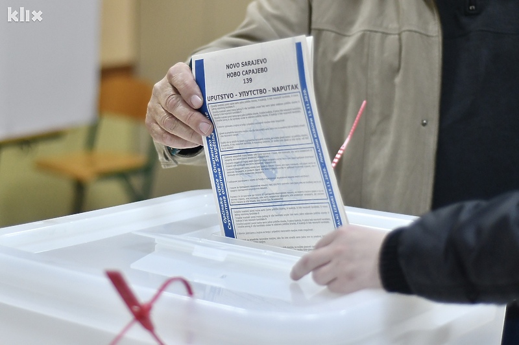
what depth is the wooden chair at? It's about 3.54 meters away.
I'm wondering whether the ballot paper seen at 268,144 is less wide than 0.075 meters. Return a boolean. False
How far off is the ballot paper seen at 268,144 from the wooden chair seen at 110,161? 2.32 meters or so.
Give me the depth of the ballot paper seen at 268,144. Close to 1.29 meters.
